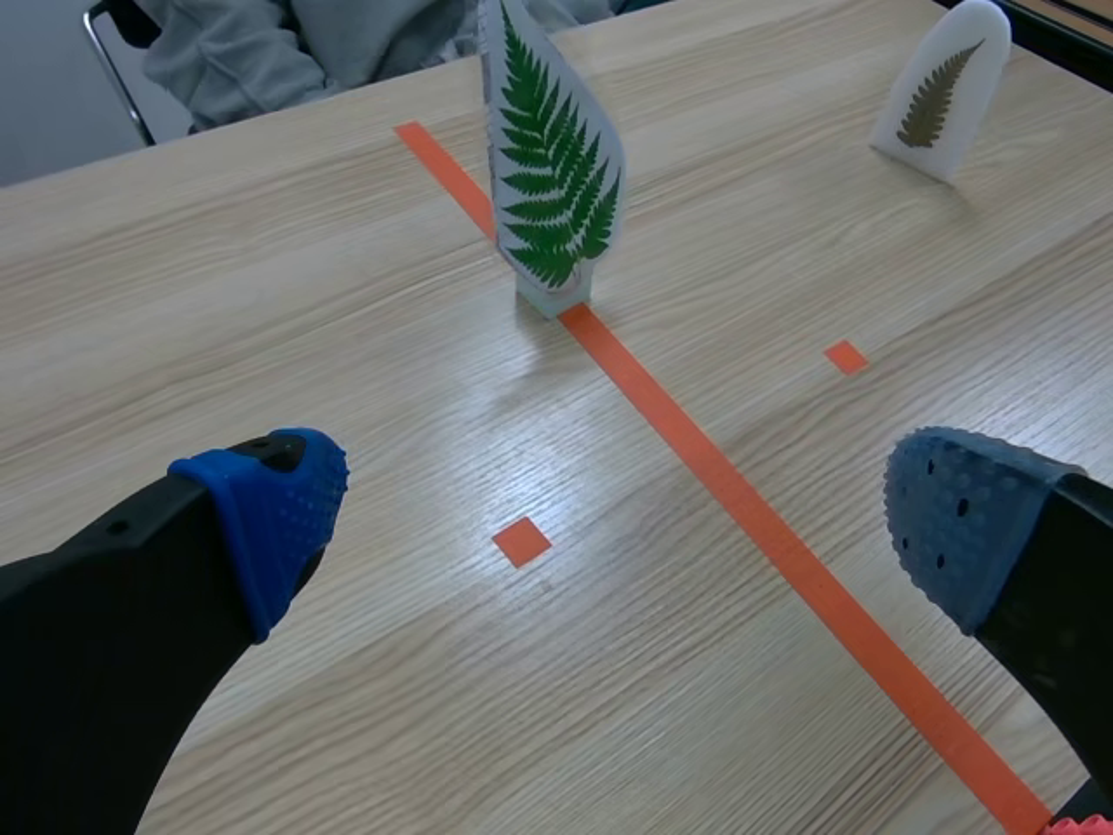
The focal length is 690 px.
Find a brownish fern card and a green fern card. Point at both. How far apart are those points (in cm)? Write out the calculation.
Brownish fern card: pixel (938, 89), depth ≈ 41.8 cm
Green fern card: pixel (550, 167), depth ≈ 29.7 cm
Gap in the image plane ≈ 25.6 cm
Depth gap = 41.8 − 29.7 = 12.1 cm
Total distance = √(gap in the image plane² + depth gap²) = √(25.6² + 12.1²) = 28.3 cm
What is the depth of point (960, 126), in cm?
42.2
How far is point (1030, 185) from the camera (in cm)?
45.3
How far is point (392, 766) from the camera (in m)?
0.25
